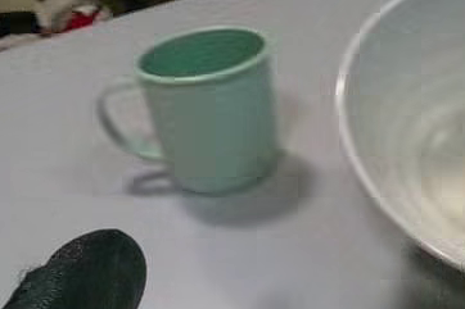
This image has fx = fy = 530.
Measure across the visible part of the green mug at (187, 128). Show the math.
Physical span ≈ 10.1 cm
Endpoints: (179, 35), (193, 192)
Span in the image = sqrt((193 - 179)^2 + (192 - 35)^2) = 158 px
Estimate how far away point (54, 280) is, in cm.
7.5
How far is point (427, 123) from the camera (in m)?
0.252
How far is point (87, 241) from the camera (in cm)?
8.7
